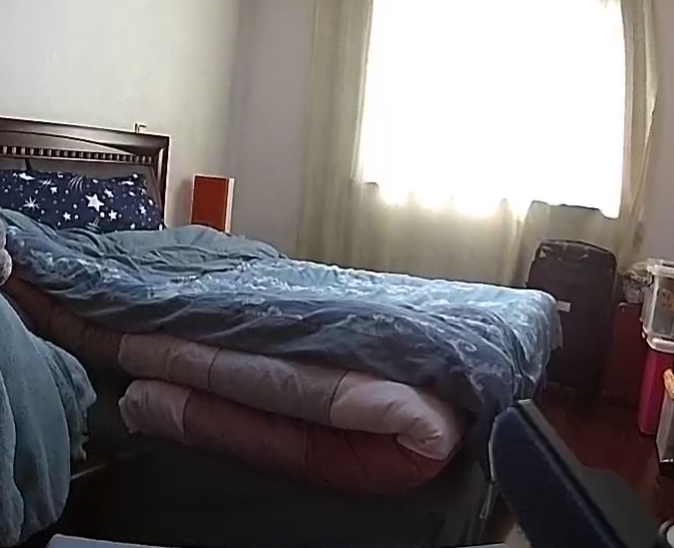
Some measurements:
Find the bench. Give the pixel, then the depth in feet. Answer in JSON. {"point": null, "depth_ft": null}
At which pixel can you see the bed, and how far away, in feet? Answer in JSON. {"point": [295, 332], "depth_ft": 3.0}
